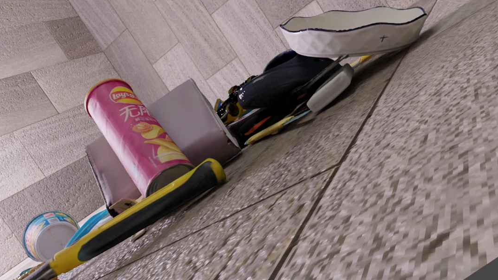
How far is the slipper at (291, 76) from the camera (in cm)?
67.0
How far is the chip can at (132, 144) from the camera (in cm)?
56.3
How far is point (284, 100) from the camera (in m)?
0.587
